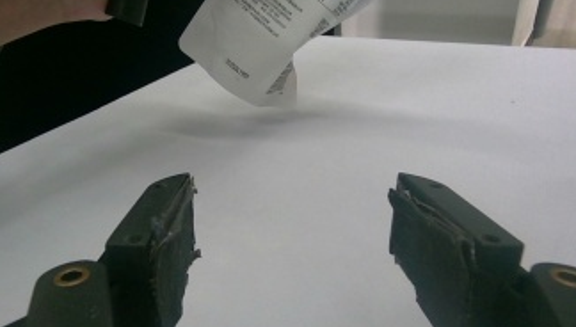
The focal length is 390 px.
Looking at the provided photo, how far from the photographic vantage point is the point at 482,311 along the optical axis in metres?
0.072

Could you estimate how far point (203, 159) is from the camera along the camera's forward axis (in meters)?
0.285

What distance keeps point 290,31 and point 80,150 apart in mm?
200

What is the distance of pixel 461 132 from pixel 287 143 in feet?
0.403

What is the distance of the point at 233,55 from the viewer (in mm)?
286

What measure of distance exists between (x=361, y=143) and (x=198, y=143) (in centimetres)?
12.7

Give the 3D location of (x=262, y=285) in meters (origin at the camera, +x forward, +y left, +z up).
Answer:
(0.183, 0.013, -0.058)

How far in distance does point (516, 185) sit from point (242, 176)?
163mm

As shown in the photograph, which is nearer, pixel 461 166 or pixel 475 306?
pixel 475 306

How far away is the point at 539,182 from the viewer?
0.227 m

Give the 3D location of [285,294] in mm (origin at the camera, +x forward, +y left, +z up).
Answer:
(177, 1, -61)

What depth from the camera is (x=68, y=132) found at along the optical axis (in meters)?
0.349

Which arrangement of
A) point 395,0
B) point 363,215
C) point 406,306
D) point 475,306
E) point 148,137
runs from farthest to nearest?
point 395,0 > point 148,137 > point 363,215 > point 406,306 > point 475,306

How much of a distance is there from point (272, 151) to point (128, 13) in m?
0.132

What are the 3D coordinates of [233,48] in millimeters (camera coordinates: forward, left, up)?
(284, 40, 84)

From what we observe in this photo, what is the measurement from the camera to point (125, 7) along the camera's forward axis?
0.242 m

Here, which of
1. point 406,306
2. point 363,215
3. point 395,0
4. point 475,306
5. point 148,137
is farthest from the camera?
point 395,0

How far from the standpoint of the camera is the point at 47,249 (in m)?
0.217

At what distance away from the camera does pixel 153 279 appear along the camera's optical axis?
0.068 metres

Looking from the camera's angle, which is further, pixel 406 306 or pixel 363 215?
pixel 363 215

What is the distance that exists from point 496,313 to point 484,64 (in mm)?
359

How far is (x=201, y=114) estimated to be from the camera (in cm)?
35.0

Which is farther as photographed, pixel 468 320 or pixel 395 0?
pixel 395 0
